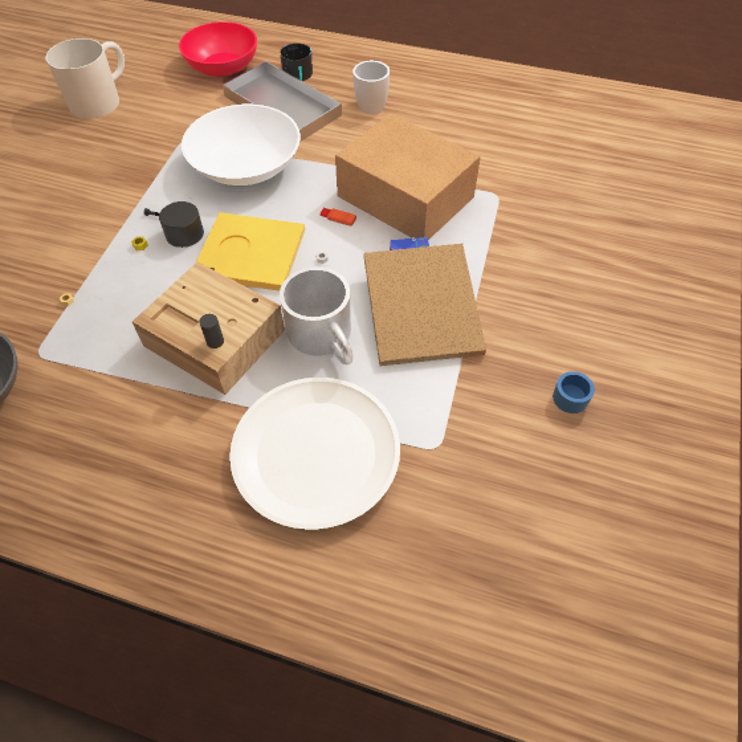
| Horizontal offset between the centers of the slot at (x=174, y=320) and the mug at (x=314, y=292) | 6 in |
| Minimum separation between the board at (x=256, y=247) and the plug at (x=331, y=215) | 1 in |
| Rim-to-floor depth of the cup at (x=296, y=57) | 1 in |
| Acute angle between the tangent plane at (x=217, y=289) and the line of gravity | 90 degrees |
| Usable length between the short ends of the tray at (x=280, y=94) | 6 in |
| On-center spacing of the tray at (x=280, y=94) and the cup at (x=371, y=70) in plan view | 5 in |
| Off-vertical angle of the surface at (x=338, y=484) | 90 degrees |
